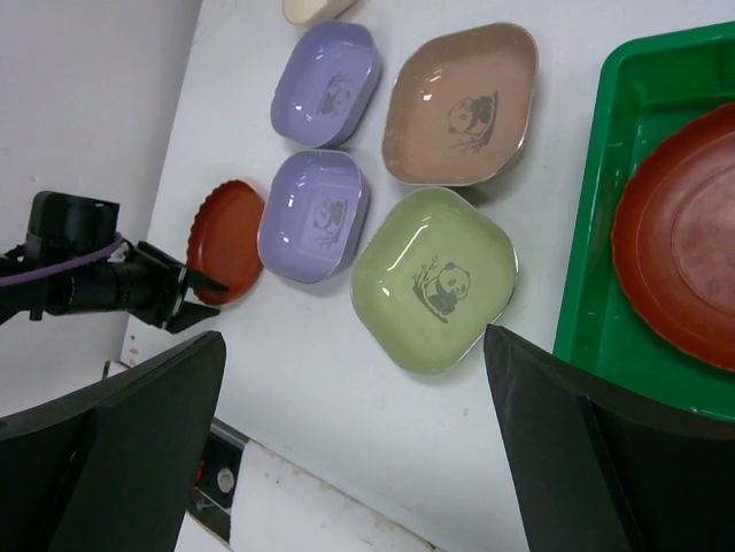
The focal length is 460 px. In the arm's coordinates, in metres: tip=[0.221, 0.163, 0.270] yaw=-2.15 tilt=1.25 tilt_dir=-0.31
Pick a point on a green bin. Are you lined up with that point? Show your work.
Green bin: pixel (597, 265)
Going straight down, the gripper lands at: (569, 376)
Offset right in the picture ~ 0.038 m
Offset up in the picture ~ 0.068 m
Picture right, in the arm's axes = (cos(yaw), sin(yaw)) = (cos(-2.15), sin(-2.15)) = (-0.547, -0.837)
Picture up, in the arm's axes = (-sin(yaw), cos(yaw)) = (0.837, -0.547)
Move = offset right * picture right + offset up * picture up = 0.038 * (-0.547, -0.837) + 0.068 * (0.837, -0.547) = (0.036, -0.069) m
Goal = tip + move = (0.221, 0.163) + (0.036, -0.069) = (0.257, 0.094) m
Distance to move = sqrt(0.036**2 + (-0.069)**2) = 0.078 m
Lined up (within 0.02 m)? 0.078 >= 0.02, so no
